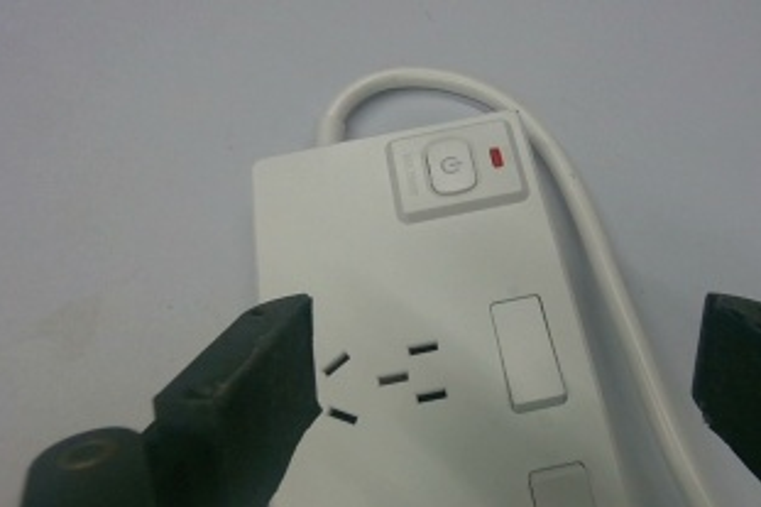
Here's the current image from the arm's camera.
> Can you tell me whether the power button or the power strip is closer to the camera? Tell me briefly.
The power strip.
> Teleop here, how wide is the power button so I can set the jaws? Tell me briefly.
Maybe 1.4 cm.
